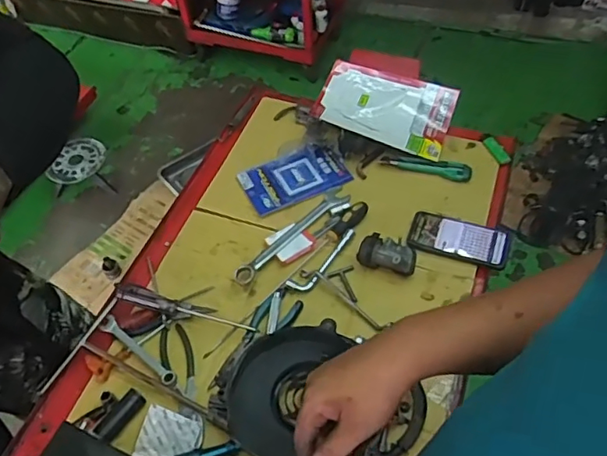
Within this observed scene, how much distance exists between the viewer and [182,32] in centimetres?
234.2

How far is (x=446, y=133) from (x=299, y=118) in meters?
0.309

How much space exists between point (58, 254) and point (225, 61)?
1070 millimetres

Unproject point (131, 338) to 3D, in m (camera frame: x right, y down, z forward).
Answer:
(-0.277, 0.177, 0.878)

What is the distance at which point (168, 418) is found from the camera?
2.566 ft

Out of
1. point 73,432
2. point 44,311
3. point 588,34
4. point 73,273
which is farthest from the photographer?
point 588,34

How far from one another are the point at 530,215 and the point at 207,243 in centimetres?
124.7

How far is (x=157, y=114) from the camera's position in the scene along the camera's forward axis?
2181 mm

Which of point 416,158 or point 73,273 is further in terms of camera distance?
point 73,273

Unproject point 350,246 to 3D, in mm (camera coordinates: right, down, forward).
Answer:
(83, 32, 968)

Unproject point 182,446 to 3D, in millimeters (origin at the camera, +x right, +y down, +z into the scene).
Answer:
(-170, 307, 778)

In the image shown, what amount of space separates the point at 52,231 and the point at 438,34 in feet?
5.994

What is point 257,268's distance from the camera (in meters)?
0.942

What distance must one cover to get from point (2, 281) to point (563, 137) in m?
1.935

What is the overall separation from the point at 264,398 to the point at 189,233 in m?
0.364

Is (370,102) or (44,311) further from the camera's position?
(370,102)

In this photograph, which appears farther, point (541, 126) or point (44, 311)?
point (541, 126)

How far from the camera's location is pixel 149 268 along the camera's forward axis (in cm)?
98.5

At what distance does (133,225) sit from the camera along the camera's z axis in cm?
190.5

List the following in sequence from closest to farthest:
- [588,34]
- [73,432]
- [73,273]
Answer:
1. [73,432]
2. [73,273]
3. [588,34]

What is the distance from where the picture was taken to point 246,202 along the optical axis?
105.5 cm

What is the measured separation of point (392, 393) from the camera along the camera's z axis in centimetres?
49.7

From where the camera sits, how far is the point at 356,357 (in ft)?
1.702
